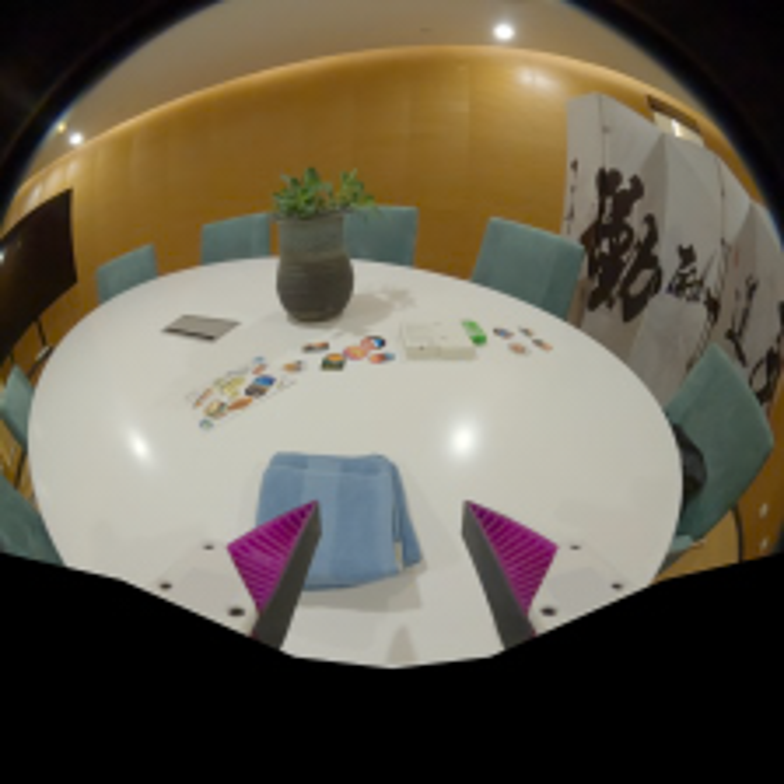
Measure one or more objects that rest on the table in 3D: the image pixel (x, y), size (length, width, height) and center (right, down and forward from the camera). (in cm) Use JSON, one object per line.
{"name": "folded blue cloth", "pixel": [362, 505], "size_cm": [18.4, 17.2, 4.5], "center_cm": [-6.8, 14.9, 33.4]}

